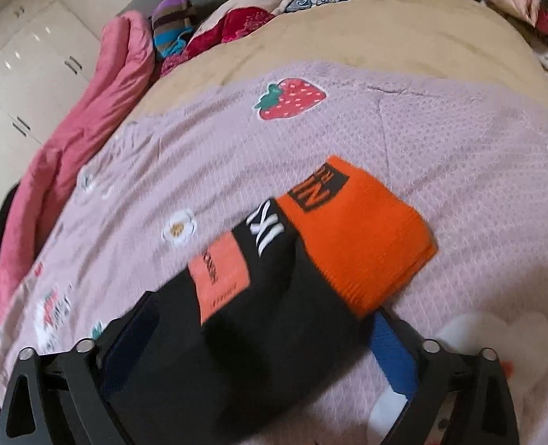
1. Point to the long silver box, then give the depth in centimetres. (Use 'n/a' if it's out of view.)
n/a
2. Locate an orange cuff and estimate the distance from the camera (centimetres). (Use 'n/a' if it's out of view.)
[362, 237], 9 cm
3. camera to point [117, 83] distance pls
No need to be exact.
74 cm.
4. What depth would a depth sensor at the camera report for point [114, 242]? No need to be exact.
22 cm.
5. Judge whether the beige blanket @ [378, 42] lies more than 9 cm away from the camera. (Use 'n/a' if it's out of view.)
Yes.
